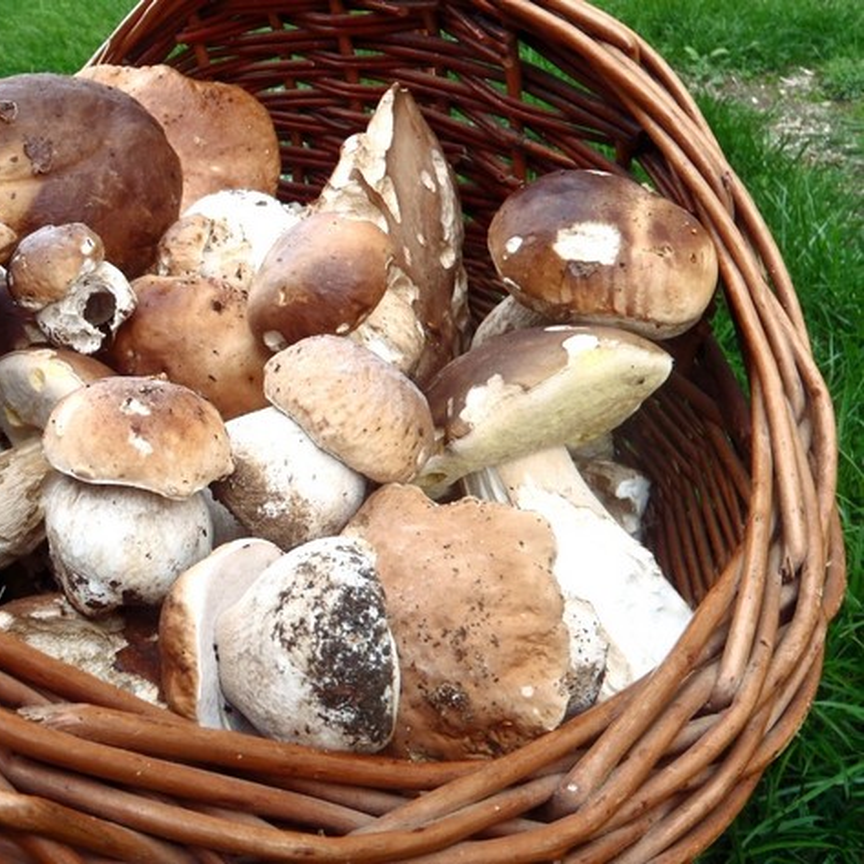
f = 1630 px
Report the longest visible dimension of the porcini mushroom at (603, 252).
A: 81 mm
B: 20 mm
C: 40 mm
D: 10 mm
A

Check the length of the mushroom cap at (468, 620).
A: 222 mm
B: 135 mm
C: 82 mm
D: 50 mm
C

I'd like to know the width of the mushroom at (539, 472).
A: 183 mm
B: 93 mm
B

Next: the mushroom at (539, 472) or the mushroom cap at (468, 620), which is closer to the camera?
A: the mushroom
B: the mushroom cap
B

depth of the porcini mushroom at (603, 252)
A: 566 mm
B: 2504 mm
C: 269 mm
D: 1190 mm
A

